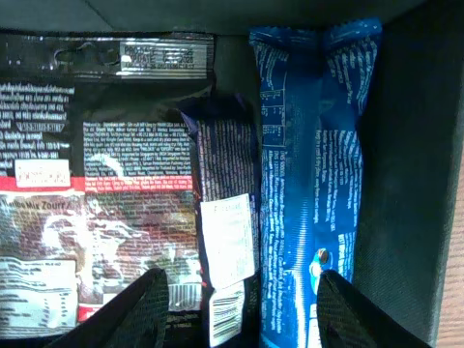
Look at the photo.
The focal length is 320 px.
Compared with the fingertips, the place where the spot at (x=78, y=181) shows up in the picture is higher.
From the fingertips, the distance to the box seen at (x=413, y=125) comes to 8 centimeters.
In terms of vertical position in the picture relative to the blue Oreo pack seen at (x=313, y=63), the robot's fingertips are further down.
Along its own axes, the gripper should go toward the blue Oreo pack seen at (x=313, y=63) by 3 centimeters to the right and 6 centimeters up.
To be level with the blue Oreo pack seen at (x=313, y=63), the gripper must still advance 7 centimeters.
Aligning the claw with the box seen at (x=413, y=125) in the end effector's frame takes 6 centimeters to the right and 4 centimeters up.
